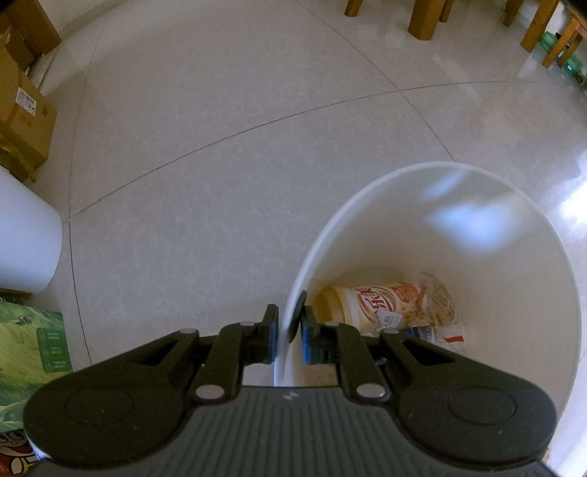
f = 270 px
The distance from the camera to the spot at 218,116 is 19.1 inches.
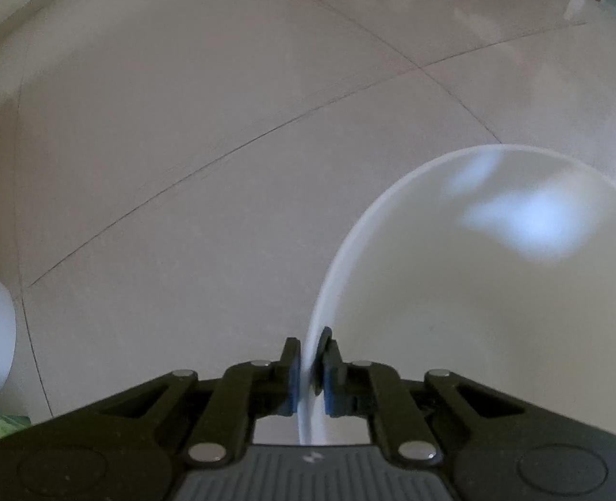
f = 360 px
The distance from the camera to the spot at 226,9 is 27.5 inches.
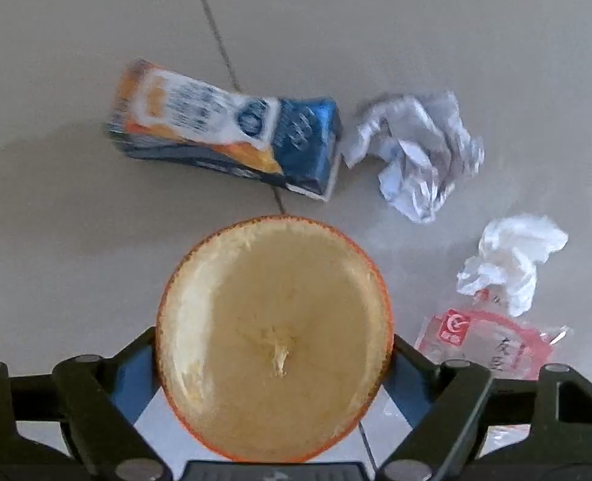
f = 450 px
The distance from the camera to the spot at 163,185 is 9.4 inches.
